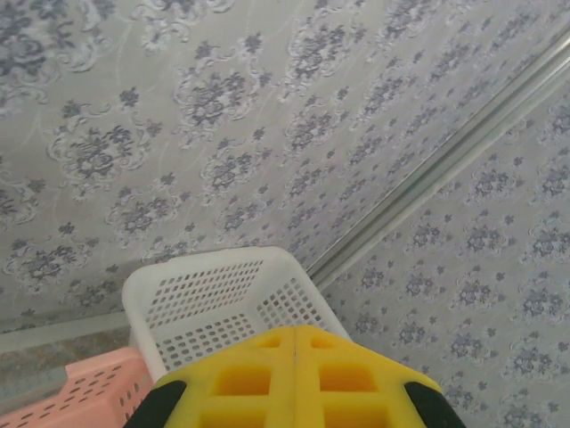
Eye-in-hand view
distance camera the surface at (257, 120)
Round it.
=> The depth is 0.29 m.
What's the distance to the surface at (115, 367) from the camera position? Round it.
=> About 0.30 m.
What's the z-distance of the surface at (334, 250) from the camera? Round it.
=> About 0.67 m.
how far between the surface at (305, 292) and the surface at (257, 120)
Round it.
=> I get 0.28 m.
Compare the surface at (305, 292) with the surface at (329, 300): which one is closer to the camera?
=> That's the surface at (305, 292).
